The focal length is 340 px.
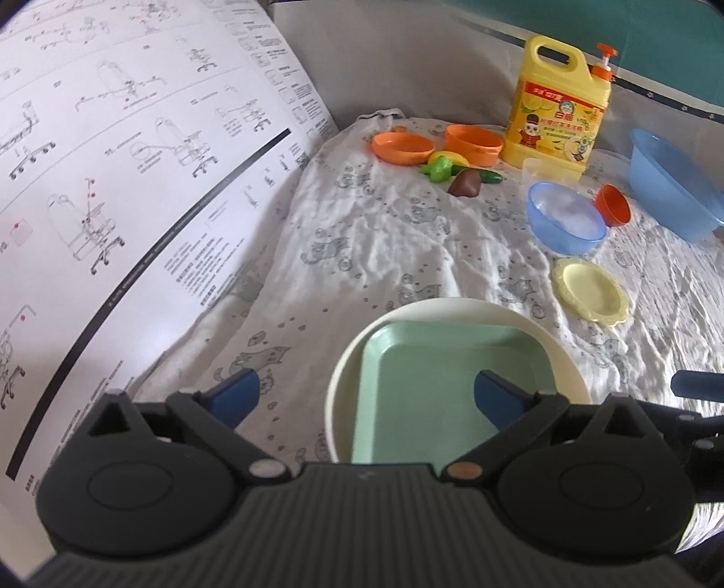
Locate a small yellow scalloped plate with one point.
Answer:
[591,292]

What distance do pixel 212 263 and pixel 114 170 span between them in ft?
0.460

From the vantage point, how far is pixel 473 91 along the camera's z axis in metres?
0.543

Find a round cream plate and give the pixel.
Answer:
[566,358]

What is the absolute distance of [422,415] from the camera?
0.689 ft

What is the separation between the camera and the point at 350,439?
19.2 cm

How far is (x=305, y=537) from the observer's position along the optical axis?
0.043 metres

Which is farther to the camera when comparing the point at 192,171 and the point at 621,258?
the point at 621,258

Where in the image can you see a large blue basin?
(674, 181)

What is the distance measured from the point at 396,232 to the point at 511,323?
15.8 cm

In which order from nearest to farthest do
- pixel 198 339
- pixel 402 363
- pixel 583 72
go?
pixel 402 363
pixel 198 339
pixel 583 72

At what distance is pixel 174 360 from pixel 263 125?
341 mm

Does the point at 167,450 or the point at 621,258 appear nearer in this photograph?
the point at 167,450

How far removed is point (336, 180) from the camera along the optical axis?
0.418 metres

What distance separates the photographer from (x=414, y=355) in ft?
0.796

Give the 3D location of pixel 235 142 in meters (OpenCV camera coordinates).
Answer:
(-0.162, -0.184, 0.368)

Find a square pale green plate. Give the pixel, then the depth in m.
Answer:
(444, 380), 0.228 m

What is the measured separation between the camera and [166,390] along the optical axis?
22.4 centimetres

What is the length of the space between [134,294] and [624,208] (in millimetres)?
617

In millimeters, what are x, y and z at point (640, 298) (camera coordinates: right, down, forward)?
(327, 10, 300)

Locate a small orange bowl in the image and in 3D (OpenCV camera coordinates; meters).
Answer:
[613,206], at (0.375, -0.126, 0.394)

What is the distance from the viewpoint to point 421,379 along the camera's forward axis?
22.9 cm

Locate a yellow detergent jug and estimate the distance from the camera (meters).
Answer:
(559,109), 0.391 meters
